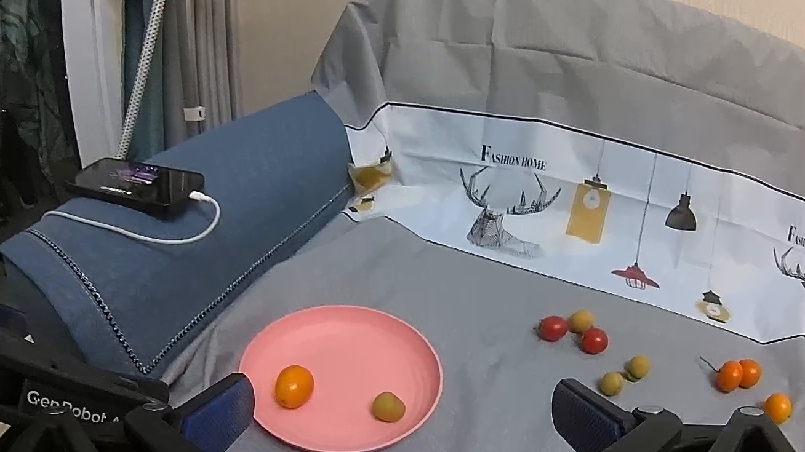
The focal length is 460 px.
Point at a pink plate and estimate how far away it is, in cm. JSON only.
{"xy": [358, 352], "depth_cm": 48.4}
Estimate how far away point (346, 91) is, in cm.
79.3
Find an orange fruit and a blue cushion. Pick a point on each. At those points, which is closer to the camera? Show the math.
Orange fruit: at (293, 385), depth ~ 40.8 cm
Blue cushion: at (132, 302), depth ~ 36.7 cm
Comparison: 36.7 < 40.8
Answer: blue cushion
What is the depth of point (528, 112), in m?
0.73
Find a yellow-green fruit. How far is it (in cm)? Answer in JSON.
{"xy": [389, 408], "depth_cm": 40.8}
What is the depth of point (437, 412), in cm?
43.3
